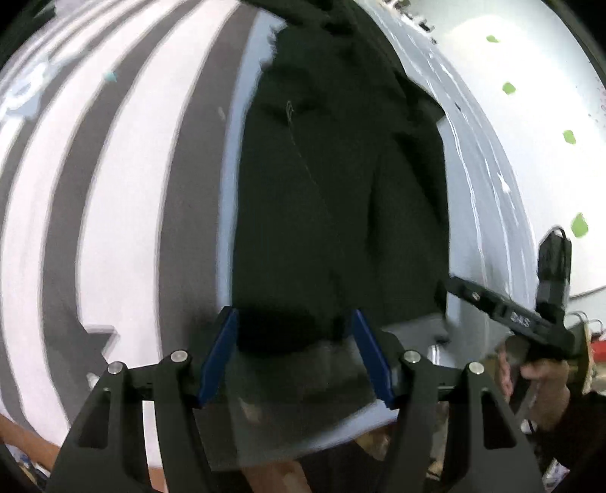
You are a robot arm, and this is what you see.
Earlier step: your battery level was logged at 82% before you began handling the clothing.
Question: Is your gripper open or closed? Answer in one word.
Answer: Open

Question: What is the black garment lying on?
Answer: The black garment is lying on a grey-and-white striped sheet.

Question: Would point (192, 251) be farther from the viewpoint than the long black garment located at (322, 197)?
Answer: Nope

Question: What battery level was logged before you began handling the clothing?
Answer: 82%

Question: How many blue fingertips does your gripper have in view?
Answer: Your gripper has two blue fingertips in view.

